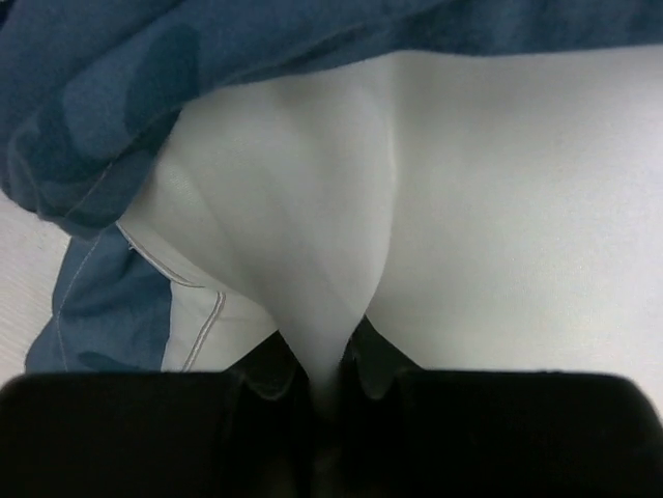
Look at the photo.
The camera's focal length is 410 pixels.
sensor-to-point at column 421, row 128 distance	15.6 cm
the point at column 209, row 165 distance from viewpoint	14.2 cm
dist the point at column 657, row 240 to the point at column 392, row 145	11.7 cm
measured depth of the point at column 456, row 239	16.3 cm
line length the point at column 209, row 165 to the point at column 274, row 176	2.3 cm
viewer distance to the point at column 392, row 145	15.5 cm
